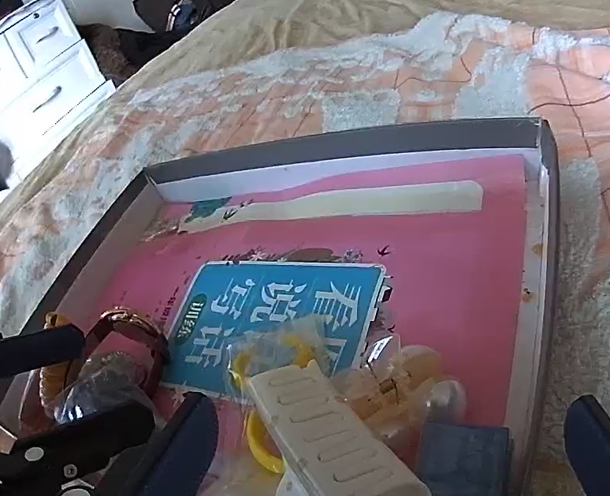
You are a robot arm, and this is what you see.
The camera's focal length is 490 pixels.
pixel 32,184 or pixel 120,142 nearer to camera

pixel 120,142

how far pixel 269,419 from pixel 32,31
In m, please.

1.725

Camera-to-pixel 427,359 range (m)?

0.172

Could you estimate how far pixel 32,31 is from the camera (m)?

1.350

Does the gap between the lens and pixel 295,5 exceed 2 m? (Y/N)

N

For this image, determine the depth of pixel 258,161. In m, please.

0.332

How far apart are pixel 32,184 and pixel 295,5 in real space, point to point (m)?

0.584

